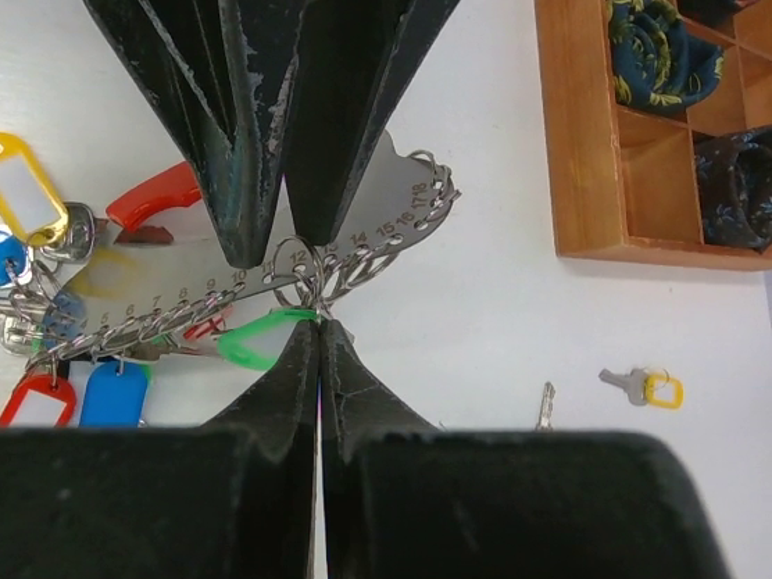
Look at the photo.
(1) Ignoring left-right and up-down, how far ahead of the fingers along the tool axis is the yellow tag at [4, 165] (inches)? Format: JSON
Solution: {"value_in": 3.2}
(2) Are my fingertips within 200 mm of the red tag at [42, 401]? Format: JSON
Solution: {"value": true}
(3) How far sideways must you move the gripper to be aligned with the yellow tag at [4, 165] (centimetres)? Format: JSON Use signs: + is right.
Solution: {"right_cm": -12.3}
